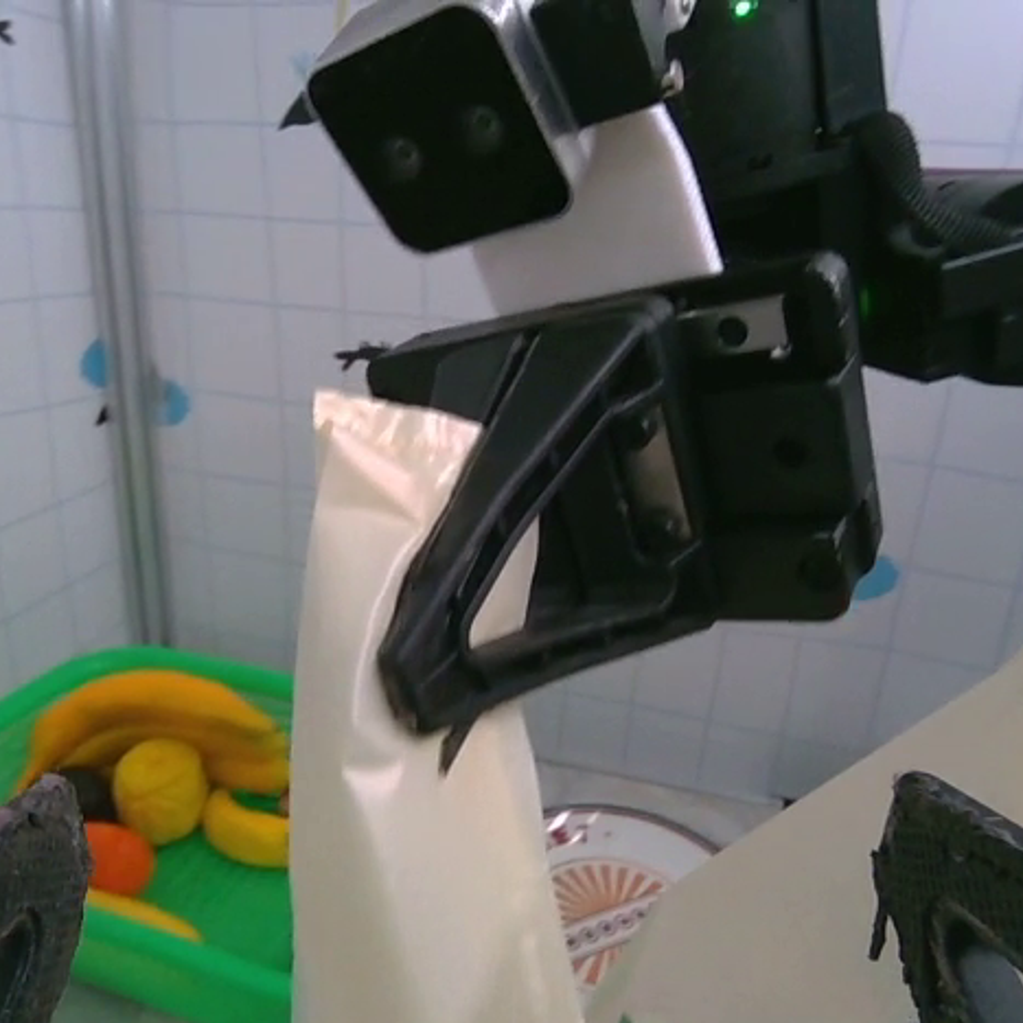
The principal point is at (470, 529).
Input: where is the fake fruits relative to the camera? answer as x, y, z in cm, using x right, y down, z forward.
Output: -22.2, 16.4, 62.6
